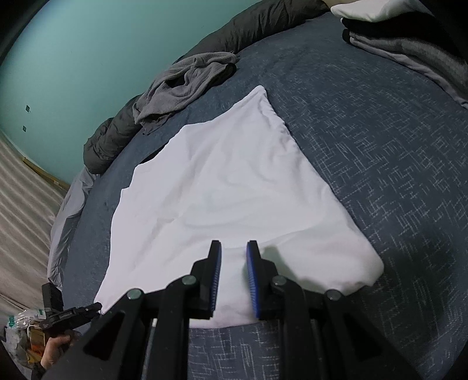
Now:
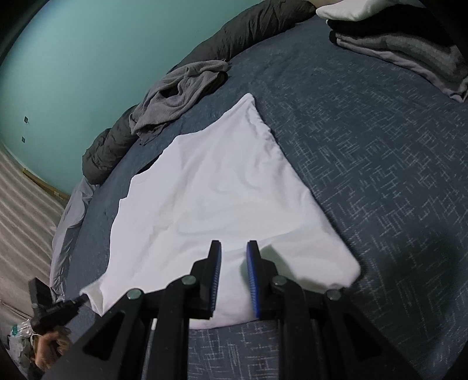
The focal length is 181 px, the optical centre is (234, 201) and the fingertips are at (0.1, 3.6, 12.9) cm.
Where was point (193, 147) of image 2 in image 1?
[201, 138]
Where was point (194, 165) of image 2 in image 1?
[202, 156]
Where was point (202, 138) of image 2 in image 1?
[211, 129]
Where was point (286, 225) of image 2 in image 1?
[305, 220]
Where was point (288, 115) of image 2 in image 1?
[302, 109]
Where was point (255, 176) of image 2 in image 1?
[270, 169]
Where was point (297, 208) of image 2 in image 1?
[317, 203]
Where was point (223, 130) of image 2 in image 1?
[233, 122]
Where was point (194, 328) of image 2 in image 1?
[204, 327]
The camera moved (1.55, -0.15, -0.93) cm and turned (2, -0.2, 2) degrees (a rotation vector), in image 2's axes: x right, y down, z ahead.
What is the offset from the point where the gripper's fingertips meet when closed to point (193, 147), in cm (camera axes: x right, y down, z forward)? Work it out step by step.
Match in image 1: (201, 138)
Lens distortion: small
Corrected for the turn = (201, 138) rotated by (-2, 0.2, -2) degrees = (200, 146)
Parallax in x = 200 - 193 = 7 px, too small to triangulate
Estimated depth ≈ 33.5 cm
Right of the camera ≈ -8.0 cm
Down from the camera ≈ -10.5 cm
From the fingertips = (right, down, depth) - fingertips = (-8.0, -10.5, 33.5) - (0.1, 3.6, 12.9) = (-8.1, -14.1, 20.6) cm
Between the fingers? no
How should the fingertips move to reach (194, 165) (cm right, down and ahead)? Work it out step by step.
Match in image 1: (202, 156)
Lens distortion: small
Corrected for the turn = (202, 156) rotated by (-2, 0.2, -2) degrees = (201, 164)
Parallax in x = 201 - 194 = 7 px, too small to triangulate
Estimated depth ≈ 30.8 cm
Right of the camera ≈ -7.0 cm
Down from the camera ≈ -6.4 cm
From the fingertips = (right, down, depth) - fingertips = (-7.0, -6.4, 30.8) - (0.1, 3.6, 12.9) = (-7.1, -10.0, 17.9) cm
Between the fingers? no
